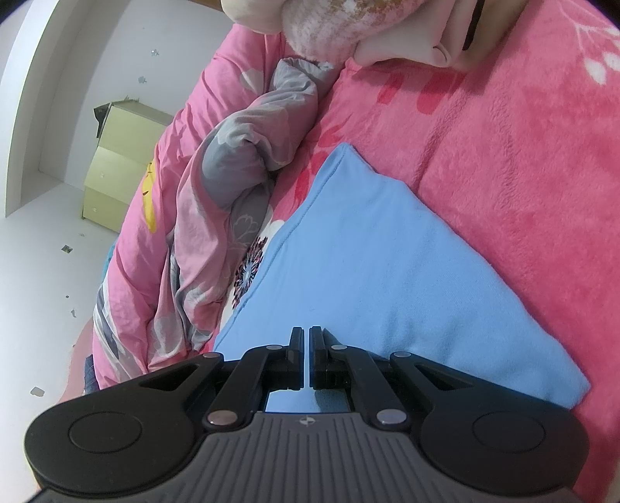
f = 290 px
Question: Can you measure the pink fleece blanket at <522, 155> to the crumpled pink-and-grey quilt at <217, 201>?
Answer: ~44.1 cm.

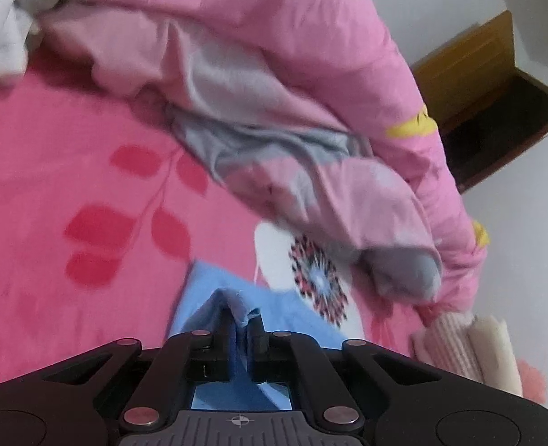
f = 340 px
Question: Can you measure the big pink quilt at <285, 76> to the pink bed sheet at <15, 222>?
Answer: ~30.4 cm.

